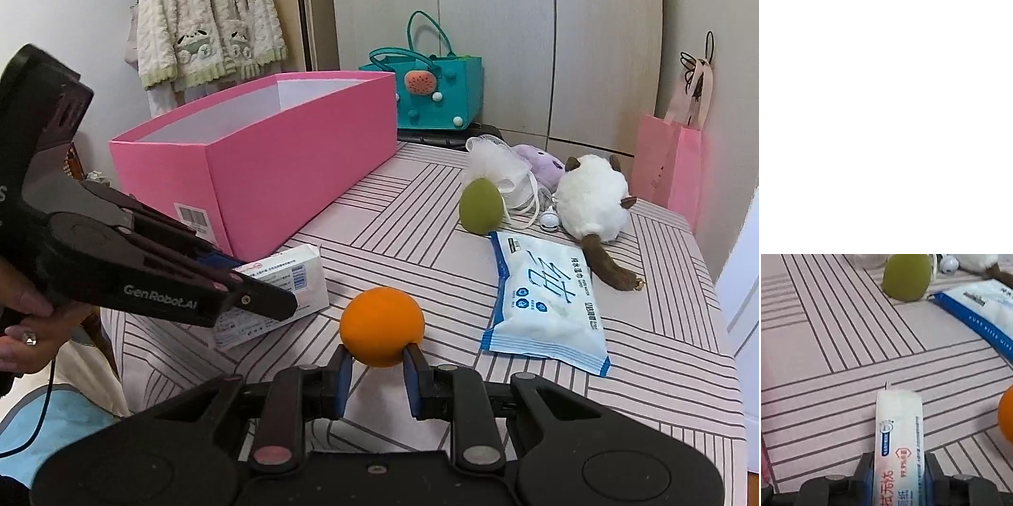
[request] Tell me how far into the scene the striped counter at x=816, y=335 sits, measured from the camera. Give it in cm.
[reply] 25.4
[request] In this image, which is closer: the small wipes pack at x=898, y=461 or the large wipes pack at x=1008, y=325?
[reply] small wipes pack
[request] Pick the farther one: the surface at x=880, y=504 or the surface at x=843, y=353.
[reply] surface at x=843, y=353
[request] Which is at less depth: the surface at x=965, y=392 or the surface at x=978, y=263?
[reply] surface at x=965, y=392
